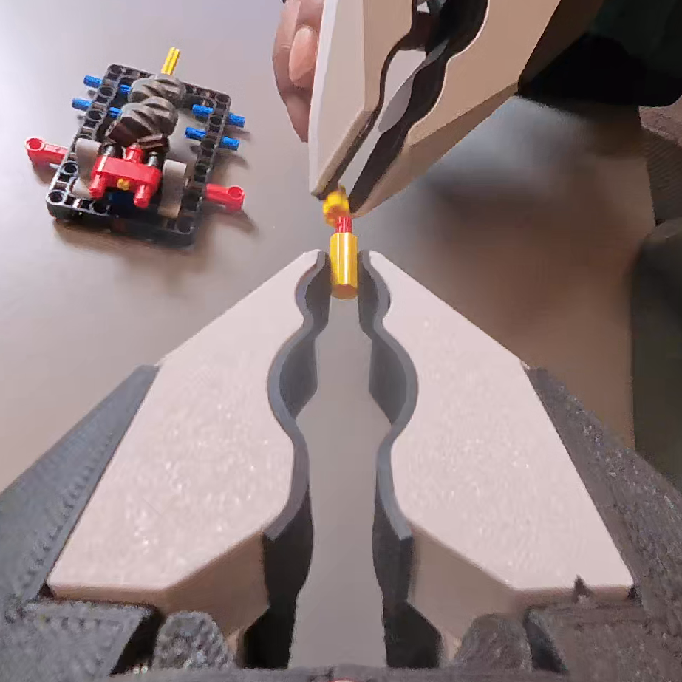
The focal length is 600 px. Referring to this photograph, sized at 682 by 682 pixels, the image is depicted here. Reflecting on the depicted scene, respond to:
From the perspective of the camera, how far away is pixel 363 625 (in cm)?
19.6

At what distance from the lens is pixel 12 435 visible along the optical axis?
0.635 feet

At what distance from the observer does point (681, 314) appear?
26.3 cm

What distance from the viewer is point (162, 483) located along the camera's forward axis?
0.077 meters

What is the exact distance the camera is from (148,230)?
0.232 meters

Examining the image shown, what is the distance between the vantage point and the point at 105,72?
0.273 metres
